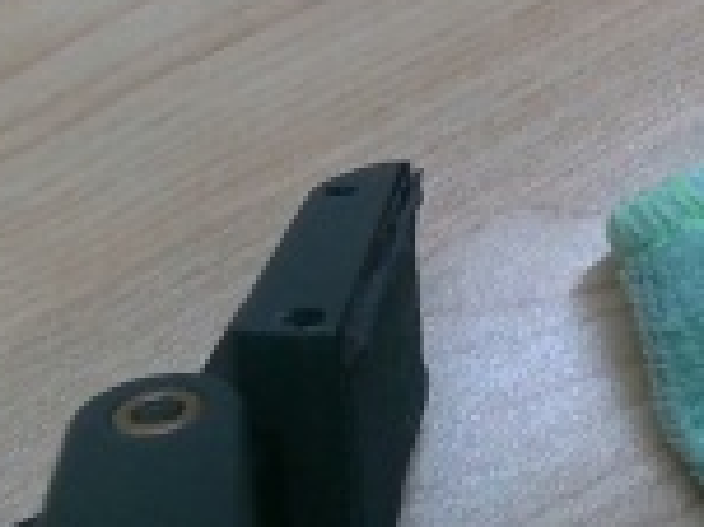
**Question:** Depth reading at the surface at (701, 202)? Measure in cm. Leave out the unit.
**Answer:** 9.8

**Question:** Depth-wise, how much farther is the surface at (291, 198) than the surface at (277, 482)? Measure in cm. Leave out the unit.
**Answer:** 4.4

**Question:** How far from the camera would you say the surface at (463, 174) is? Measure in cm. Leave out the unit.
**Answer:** 12.0

